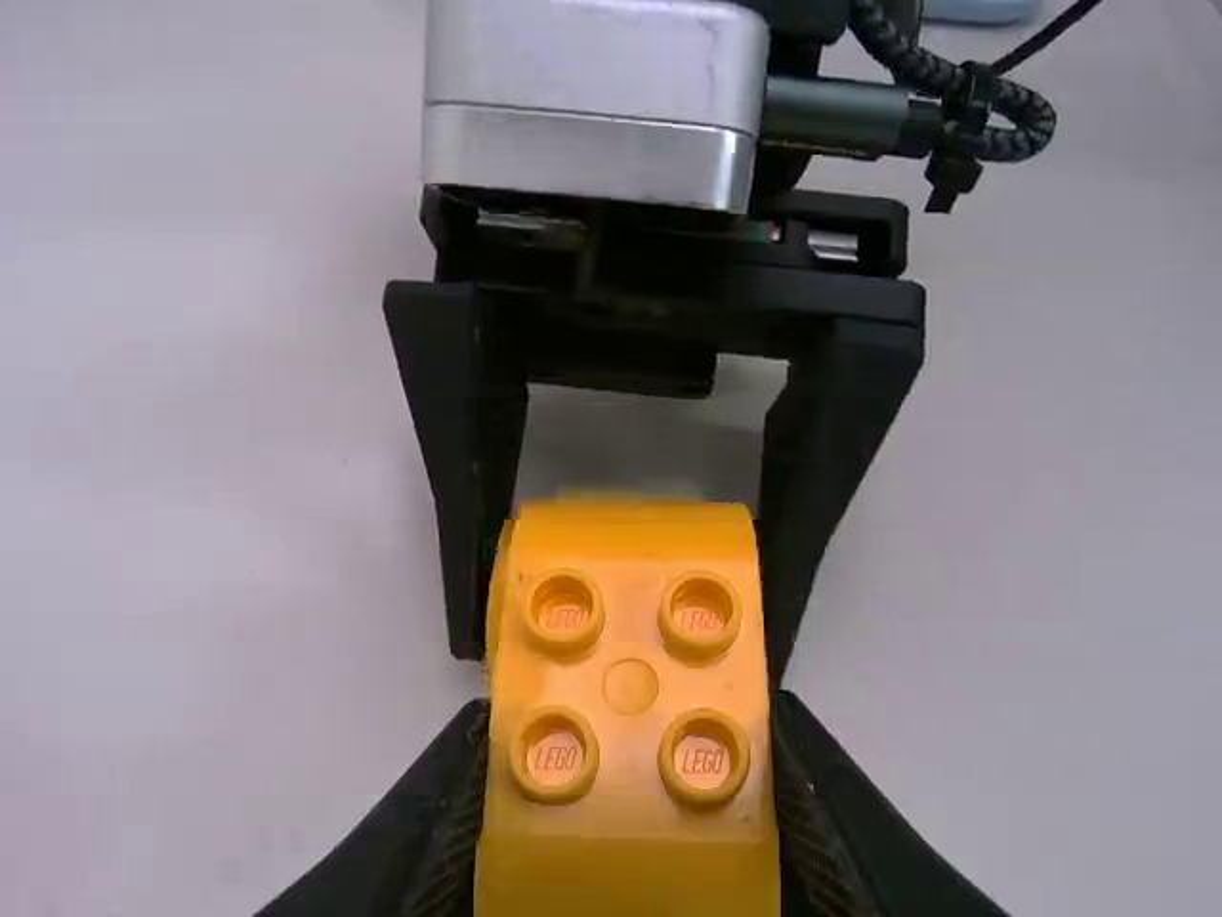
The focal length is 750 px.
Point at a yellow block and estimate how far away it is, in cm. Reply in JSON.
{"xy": [631, 658], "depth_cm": 8.8}
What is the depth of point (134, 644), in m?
0.179
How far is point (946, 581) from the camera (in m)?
0.194
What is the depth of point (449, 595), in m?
0.154
